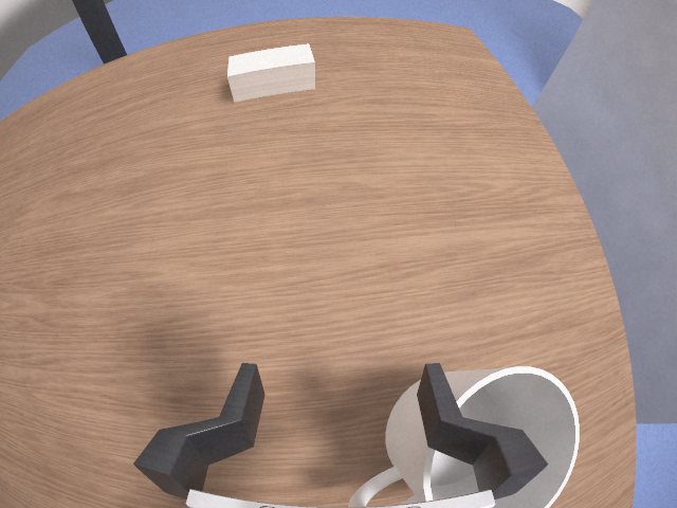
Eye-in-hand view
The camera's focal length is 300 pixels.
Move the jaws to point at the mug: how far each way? 11 centimetres right and 9 centimetres down
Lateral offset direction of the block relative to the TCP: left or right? left
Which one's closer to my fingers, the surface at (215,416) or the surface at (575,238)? the surface at (215,416)
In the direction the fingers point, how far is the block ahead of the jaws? 25 centimetres
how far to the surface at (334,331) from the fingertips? 10 centimetres
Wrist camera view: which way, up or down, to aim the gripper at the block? up
